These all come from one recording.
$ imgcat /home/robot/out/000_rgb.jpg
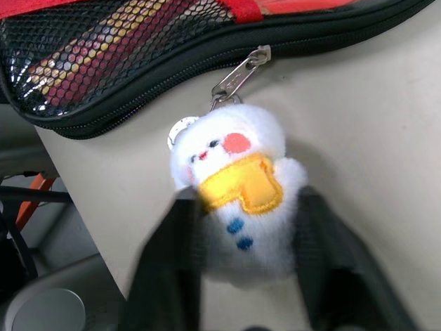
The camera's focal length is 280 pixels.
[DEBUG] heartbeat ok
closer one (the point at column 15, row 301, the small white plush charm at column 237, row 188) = the small white plush charm at column 237, row 188
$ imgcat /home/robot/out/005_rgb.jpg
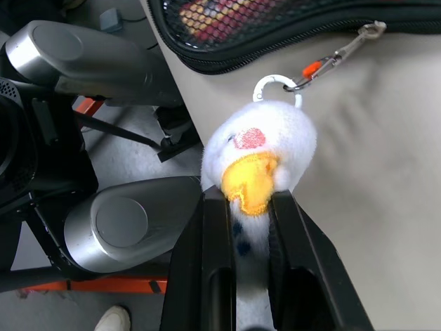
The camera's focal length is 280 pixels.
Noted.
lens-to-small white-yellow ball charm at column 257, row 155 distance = 80 mm
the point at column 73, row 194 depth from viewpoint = 301 mm
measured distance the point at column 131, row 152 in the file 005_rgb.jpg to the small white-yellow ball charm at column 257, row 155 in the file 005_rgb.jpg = 889 mm
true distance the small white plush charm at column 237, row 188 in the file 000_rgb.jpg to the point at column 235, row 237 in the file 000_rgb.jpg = 14 mm
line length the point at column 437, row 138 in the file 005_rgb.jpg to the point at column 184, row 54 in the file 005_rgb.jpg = 149 mm
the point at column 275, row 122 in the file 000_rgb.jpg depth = 101 mm
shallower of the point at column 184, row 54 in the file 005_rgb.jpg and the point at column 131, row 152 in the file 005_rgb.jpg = the point at column 184, row 54 in the file 005_rgb.jpg
